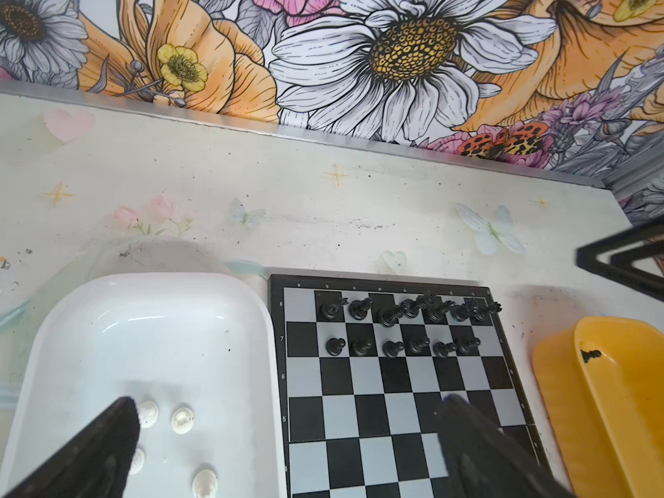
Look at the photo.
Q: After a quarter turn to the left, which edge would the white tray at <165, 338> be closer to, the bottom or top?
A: bottom
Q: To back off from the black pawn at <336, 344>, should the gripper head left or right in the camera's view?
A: left
